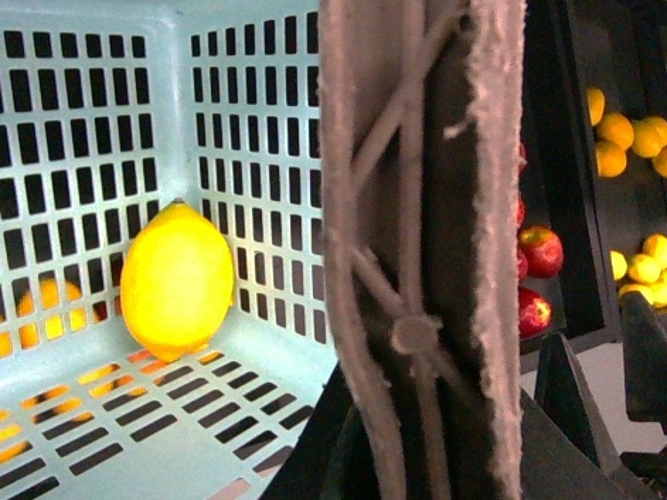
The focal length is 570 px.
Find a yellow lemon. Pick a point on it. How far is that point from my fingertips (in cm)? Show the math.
Where the fingertips would meet: pixel (401, 323), depth: about 10.2 cm
Yellow lemon: pixel (179, 279), depth: about 32.1 cm
Ahead = object depth - fingertip depth = 32.1 - 10.2 = 21.9 cm
Right of the fingertips: about -10.7 cm
Down from the fingertips: about 2.1 cm
Straight-line distance = sqrt(ahead^2 + right^2 + down^2) = sqrt(21.9^2 + (-10.7)^2 + 2.1^2) = 24.5 cm
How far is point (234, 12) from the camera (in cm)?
30.4
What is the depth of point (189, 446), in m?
0.274
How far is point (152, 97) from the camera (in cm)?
34.6
